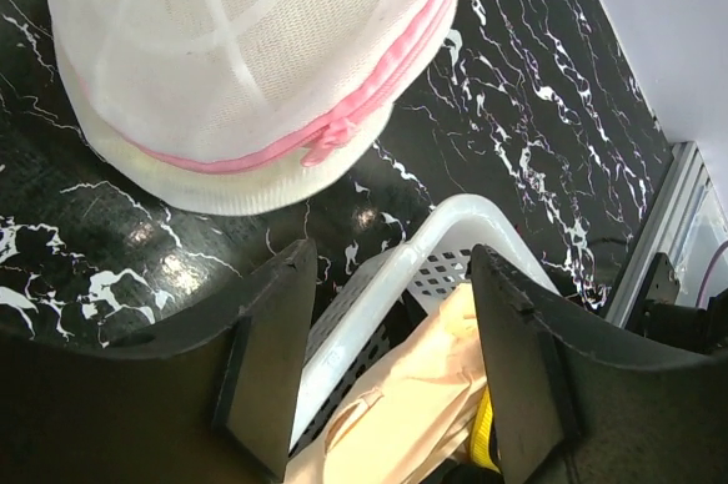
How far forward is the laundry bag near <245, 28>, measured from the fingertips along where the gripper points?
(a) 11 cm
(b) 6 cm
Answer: (b)
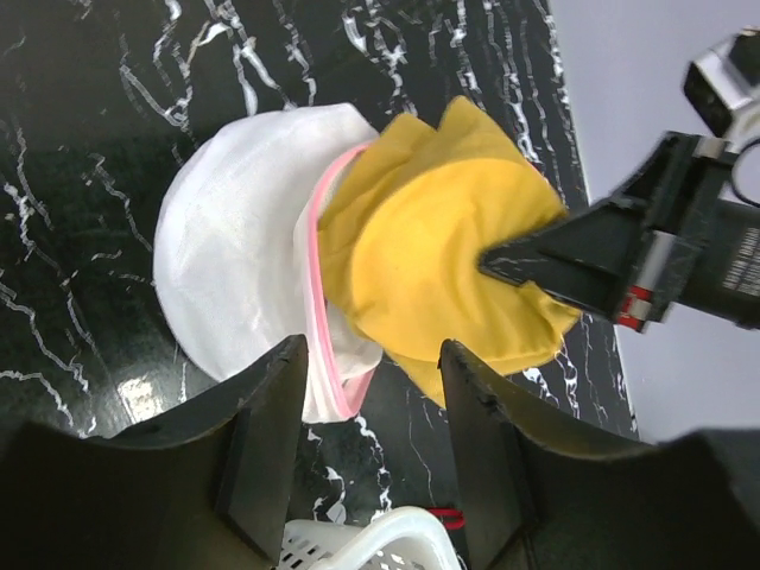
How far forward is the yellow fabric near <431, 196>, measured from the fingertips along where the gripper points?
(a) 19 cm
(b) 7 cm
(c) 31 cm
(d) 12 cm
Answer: (d)
